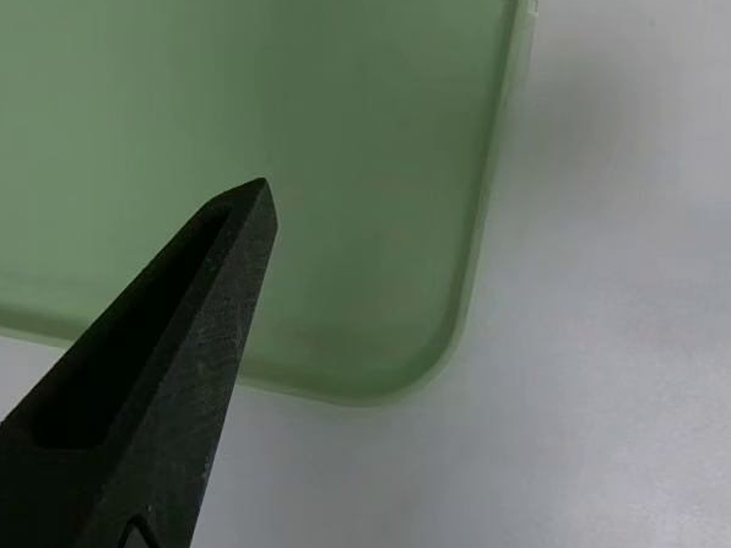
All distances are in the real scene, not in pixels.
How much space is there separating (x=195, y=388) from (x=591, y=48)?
20.4 cm

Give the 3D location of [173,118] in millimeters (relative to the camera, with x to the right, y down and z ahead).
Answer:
(-62, -52, 277)

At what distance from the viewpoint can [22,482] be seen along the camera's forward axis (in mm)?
71

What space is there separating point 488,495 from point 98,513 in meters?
0.212

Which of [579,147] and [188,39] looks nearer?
[579,147]

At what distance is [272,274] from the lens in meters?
0.274

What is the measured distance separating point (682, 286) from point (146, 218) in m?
0.179

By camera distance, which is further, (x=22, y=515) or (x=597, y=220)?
(x=597, y=220)

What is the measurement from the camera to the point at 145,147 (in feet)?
0.918

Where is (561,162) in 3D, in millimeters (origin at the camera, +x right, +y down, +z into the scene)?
(64, -37, 254)

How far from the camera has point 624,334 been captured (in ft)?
0.829

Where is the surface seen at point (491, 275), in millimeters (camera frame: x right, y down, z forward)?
(42, 0, 261)

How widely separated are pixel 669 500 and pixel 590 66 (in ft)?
0.479

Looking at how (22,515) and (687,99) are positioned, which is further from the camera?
(687,99)

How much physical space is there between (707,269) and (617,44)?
3.13 inches

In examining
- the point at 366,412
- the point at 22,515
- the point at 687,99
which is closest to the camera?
the point at 22,515

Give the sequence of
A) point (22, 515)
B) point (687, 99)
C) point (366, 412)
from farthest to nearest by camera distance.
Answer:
1. point (366, 412)
2. point (687, 99)
3. point (22, 515)

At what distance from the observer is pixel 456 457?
0.872 feet

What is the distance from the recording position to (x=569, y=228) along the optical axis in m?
0.255

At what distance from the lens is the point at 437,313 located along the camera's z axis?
26.4 centimetres

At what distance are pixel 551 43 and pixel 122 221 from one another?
155 mm

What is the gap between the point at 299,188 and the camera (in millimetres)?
270

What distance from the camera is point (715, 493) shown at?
9.81 inches
